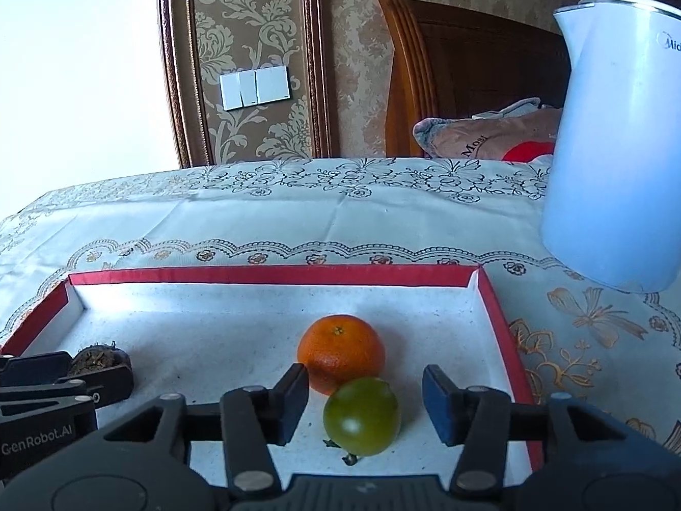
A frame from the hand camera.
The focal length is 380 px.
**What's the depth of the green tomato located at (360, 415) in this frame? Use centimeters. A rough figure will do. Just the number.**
15

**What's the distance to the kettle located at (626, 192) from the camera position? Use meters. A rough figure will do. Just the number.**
0.23

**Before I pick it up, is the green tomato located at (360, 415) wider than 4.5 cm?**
nope

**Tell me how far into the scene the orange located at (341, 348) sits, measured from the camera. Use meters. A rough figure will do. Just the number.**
0.18

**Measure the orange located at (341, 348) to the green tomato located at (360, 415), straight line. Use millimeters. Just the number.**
37

